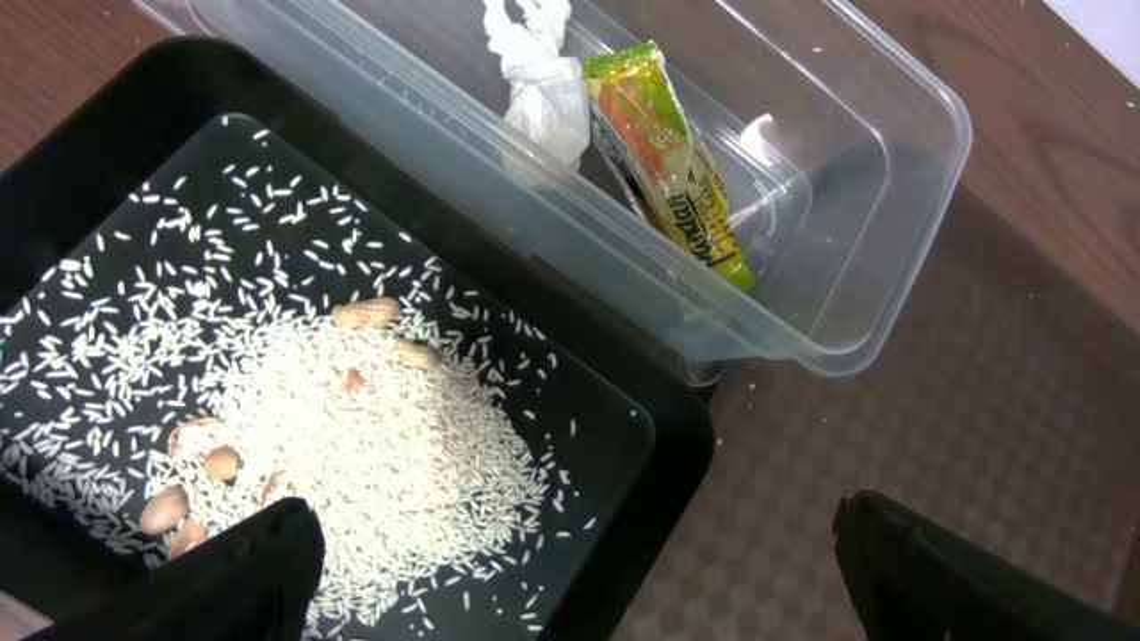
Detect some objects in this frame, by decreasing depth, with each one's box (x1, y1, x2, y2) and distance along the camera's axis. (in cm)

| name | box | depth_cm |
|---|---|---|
| clear plastic container | [137, 0, 971, 376] | 28.0 |
| green snack packet | [584, 43, 757, 292] | 27.6 |
| black tray | [0, 37, 712, 639] | 27.6 |
| brown nut | [397, 340, 442, 372] | 25.4 |
| white crumpled tissue | [484, 0, 590, 171] | 25.2 |
| brown nut | [331, 297, 401, 329] | 25.2 |
| brown nut | [203, 445, 240, 483] | 22.6 |
| brown nut | [139, 486, 189, 536] | 21.9 |

